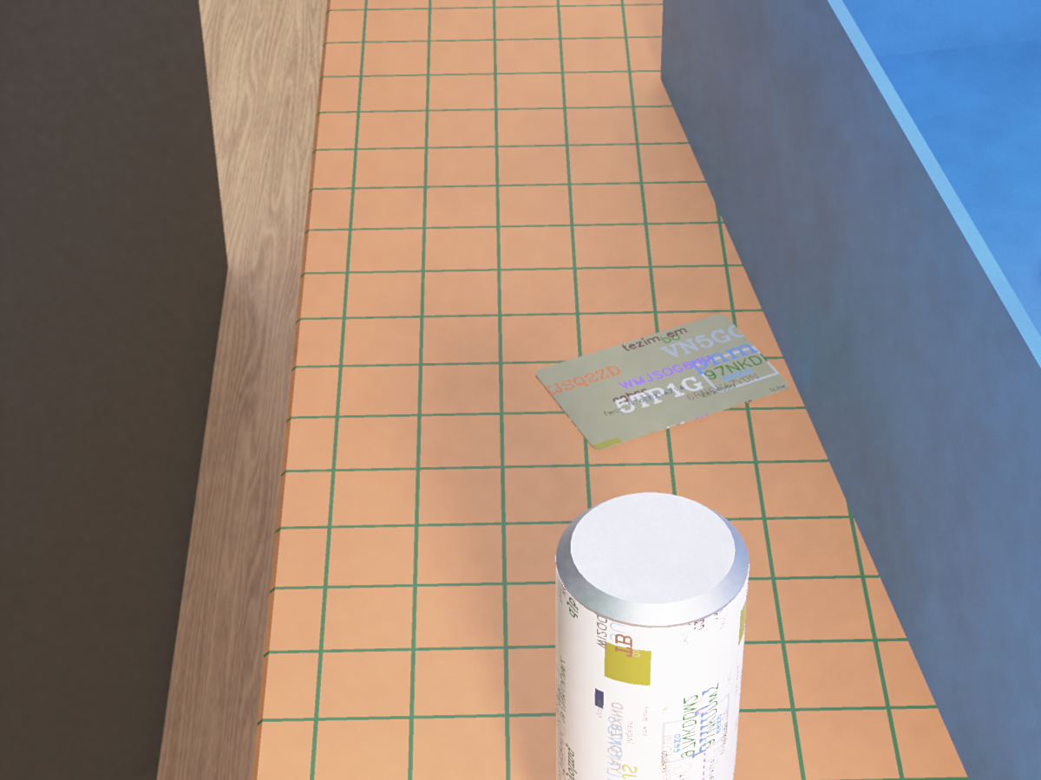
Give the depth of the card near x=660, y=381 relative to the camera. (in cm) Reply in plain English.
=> The card near x=660, y=381 sits about 89.9 centimeters away.
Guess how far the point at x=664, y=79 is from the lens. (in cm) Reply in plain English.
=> It's about 106.9 centimeters away.
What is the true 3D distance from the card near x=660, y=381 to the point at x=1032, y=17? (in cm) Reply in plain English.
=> Looks like 31.8 centimeters.
